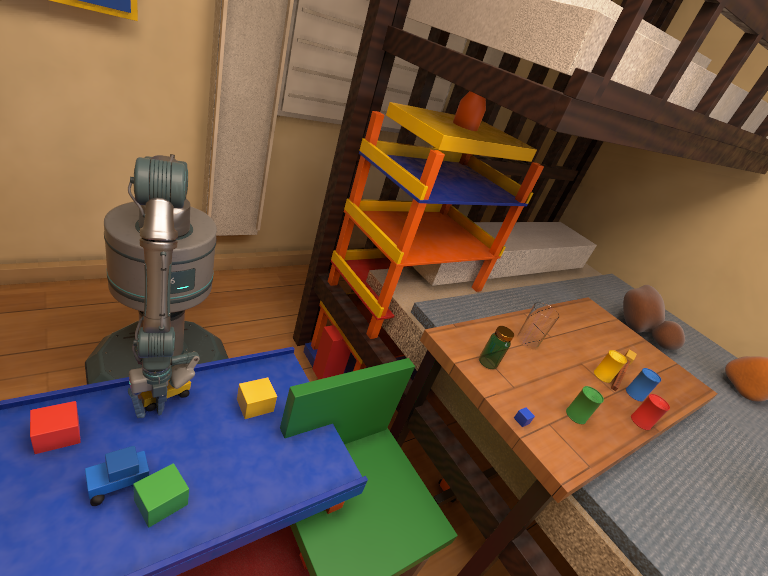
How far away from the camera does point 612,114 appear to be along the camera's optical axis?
1.12 m

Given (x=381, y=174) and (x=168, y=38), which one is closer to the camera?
(x=168, y=38)

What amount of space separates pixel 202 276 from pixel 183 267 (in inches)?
3.95

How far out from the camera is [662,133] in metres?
1.32

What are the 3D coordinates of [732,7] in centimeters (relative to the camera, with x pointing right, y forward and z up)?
(89.8, 109.9, 72.3)

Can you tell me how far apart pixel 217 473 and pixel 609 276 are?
232.6 centimetres

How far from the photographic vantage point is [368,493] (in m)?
1.34

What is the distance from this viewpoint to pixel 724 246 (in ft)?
7.44

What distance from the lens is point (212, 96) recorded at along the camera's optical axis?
2012mm

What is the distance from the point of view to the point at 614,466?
4.136 ft

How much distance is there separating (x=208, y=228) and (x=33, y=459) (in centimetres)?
81.7

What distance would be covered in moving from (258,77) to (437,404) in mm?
1861

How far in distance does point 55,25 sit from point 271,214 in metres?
1.30

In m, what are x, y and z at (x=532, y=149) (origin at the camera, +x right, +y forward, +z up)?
(0.575, 1.651, 0.536)

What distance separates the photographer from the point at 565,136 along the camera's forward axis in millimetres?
2480

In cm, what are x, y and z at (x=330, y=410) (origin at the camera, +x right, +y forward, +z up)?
(-16.0, 127.6, -36.7)

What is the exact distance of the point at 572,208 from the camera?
2.94 m

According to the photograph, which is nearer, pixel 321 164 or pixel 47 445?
pixel 47 445

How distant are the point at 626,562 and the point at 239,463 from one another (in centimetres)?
102.1

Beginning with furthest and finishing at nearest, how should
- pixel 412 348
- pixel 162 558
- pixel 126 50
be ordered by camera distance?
pixel 126 50, pixel 412 348, pixel 162 558

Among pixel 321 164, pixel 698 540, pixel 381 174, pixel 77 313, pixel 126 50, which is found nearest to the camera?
pixel 698 540

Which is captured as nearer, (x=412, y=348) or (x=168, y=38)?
(x=412, y=348)

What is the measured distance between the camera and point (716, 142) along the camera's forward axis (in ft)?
5.10
